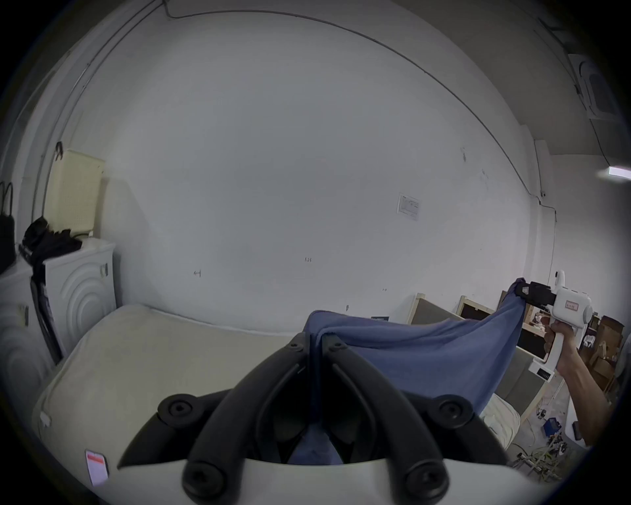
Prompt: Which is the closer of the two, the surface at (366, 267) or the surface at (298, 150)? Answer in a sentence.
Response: The surface at (298, 150) is in front.

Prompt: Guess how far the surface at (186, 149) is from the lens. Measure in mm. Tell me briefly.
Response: About 839 mm.

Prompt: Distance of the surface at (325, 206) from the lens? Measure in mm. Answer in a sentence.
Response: The depth is 1101 mm.

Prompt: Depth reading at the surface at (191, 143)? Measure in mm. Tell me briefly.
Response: Maybe 840 mm.

